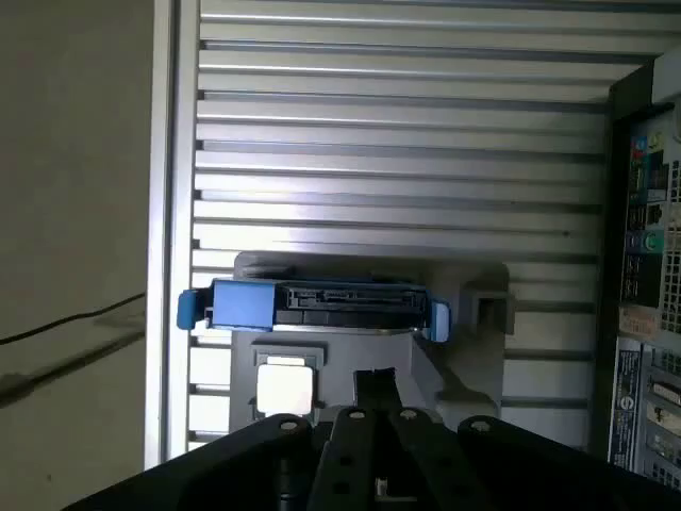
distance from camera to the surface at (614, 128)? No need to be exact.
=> Approximately 33 cm
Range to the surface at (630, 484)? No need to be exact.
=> Approximately 8 cm
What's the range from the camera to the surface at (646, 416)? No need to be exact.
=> Approximately 29 cm
